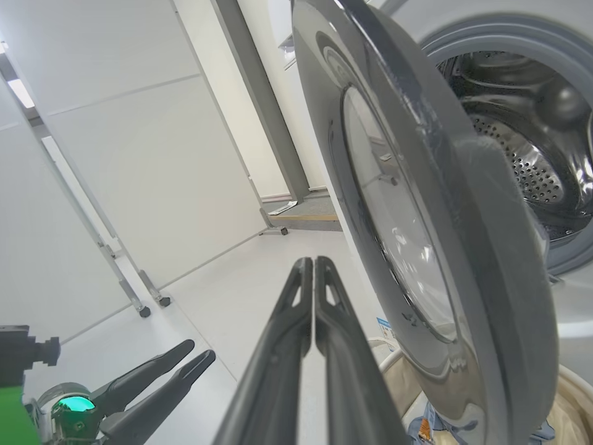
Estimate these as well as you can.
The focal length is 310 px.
**Question:** is point [176, 105] behind point [0, 183] depth-wise
[A] No [B] Yes
**Answer:** [B] Yes

**Question:** Find the distance between point [313, 228] and the camera.
[A] 2.2 m [B] 1.3 m
**Answer:** [A] 2.2 m

**Question:** Camera distance of point [153, 201]?
[A] 1.2 m [B] 0.3 m [C] 0.6 m [D] 2.2 m
**Answer:** [D] 2.2 m

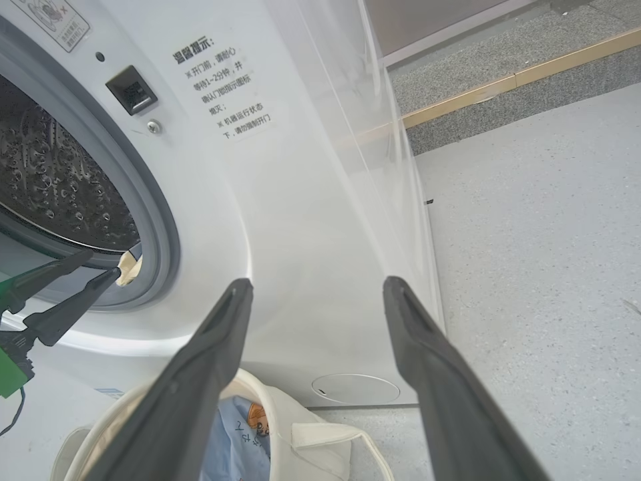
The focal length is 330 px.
**Question:** is point [610, 17] behind point [262, 95] depth-wise
[A] No [B] Yes
**Answer:** [B] Yes

**Question:** Find the distance between point [343, 399] and the camera.
[A] 1.5 m [B] 0.5 m [C] 0.8 m
**Answer:** [B] 0.5 m

**Question:** Camera distance of point [78, 90]?
[A] 0.2 m [B] 0.8 m [C] 0.1 m [D] 0.4 m
**Answer:** [A] 0.2 m

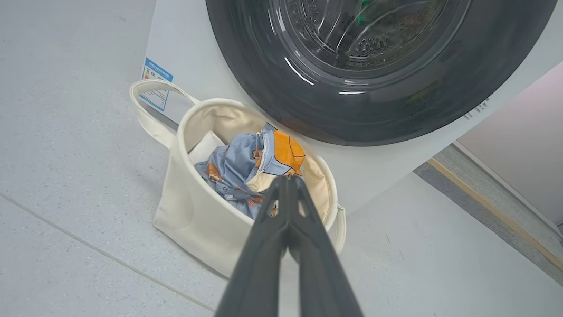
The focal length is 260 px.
**Question:** is point [492, 34] behind point [183, 280] depth-wise
[A] No [B] Yes
**Answer:** [A] No

**Question:** Find the distance between point [532, 42] and the camera.
[A] 0.2 m [B] 0.3 m
**Answer:** [B] 0.3 m

**Question:** Camera distance of point [99, 245]?
[A] 0.5 m [B] 0.7 m
**Answer:** [A] 0.5 m

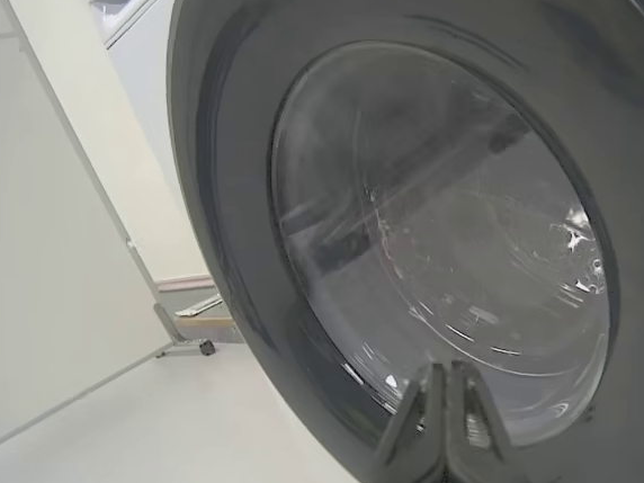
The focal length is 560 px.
**Question:** is point [395, 83] behind point [598, 83] depth-wise
[A] Yes [B] No
**Answer:** [A] Yes

**Question:** Find the distance between point [562, 278] and the camera.
[A] 0.3 m [B] 0.2 m [C] 0.6 m [D] 0.1 m
**Answer:** [A] 0.3 m

**Question:** Camera distance of point [51, 99]?
[A] 4.4 m [B] 8.4 m [C] 16.0 m [D] 2.3 m
**Answer:** [D] 2.3 m

